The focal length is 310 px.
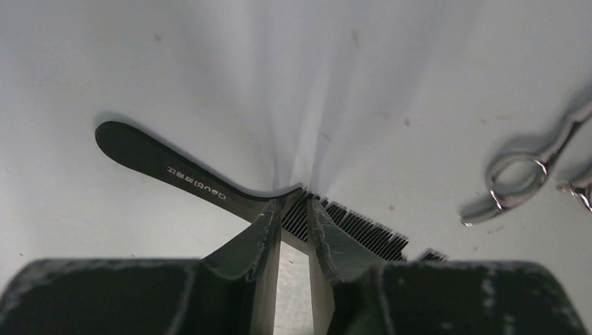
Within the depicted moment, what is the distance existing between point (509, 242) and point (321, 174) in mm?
106

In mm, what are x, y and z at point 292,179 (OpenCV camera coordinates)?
(-2, 6, 147)

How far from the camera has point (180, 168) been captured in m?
0.146

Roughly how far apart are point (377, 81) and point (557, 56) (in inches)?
2.64

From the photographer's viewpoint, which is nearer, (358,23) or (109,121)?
(358,23)

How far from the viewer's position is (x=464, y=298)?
3.1 centimetres

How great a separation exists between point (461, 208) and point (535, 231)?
0.138ft

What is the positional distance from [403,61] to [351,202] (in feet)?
0.223

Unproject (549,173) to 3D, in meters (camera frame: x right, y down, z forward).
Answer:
(0.115, 0.003, 0.138)

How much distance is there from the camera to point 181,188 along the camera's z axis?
15.3 centimetres

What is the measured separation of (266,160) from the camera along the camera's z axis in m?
0.142

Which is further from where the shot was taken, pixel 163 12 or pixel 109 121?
pixel 109 121

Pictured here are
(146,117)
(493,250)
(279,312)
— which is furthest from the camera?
(279,312)

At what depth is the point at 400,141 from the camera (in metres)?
0.134

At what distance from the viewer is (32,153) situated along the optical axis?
0.148m

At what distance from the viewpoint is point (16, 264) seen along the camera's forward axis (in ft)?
0.618

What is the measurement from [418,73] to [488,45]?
0.026 meters

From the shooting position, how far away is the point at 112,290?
0.032 m

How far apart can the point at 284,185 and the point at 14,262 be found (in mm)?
177

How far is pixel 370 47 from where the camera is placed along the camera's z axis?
0.382ft

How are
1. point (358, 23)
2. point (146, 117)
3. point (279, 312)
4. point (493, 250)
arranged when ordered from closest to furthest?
point (358, 23), point (146, 117), point (493, 250), point (279, 312)

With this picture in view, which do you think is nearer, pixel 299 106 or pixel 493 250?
pixel 299 106

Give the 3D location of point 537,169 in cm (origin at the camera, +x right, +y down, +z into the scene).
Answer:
(10.9, 0.1, 13.7)
